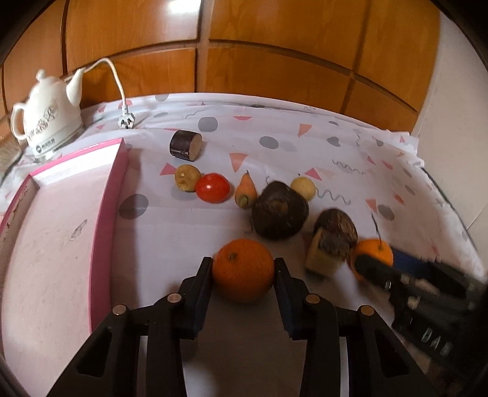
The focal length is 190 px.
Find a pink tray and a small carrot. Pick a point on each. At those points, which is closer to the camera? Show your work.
Pink tray: at (101, 231), depth ≈ 10.2 cm
Small carrot: at (245, 192), depth ≈ 16.3 cm
Compare the depths: 10.2 < 16.3
Closer to the camera: pink tray
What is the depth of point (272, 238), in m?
0.148
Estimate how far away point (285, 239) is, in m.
0.155
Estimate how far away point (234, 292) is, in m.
0.099
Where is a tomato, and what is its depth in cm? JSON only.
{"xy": [212, 187], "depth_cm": 16.2}
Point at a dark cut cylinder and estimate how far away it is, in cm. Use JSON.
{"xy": [185, 145], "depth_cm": 19.3}
